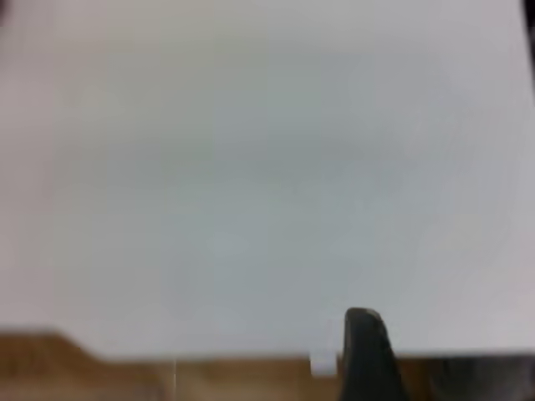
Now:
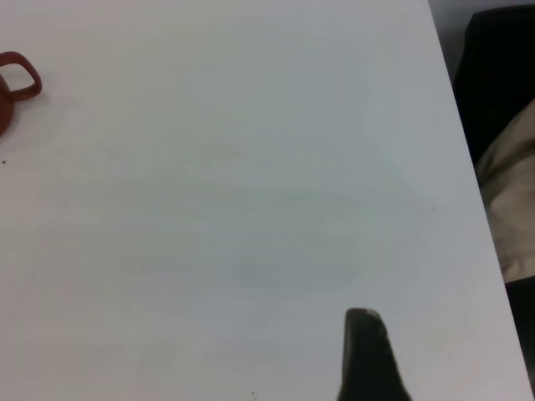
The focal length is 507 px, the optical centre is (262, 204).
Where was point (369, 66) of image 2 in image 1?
out of view
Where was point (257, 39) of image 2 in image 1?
out of view
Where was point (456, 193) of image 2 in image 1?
[507, 86]
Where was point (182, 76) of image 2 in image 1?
out of view
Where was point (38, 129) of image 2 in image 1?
[30, 22]
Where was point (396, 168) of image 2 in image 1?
[440, 57]
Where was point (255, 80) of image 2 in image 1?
out of view
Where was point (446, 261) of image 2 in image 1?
[491, 166]
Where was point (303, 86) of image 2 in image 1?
out of view
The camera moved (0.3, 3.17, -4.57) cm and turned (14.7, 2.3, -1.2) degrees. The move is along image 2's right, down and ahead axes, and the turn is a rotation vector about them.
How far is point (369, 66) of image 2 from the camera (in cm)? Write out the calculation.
In image 1: out of view, so can't triangulate
Depth ~ 62.3 cm
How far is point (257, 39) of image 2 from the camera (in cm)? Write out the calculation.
In image 1: out of view, so can't triangulate
Depth ~ 63.3 cm
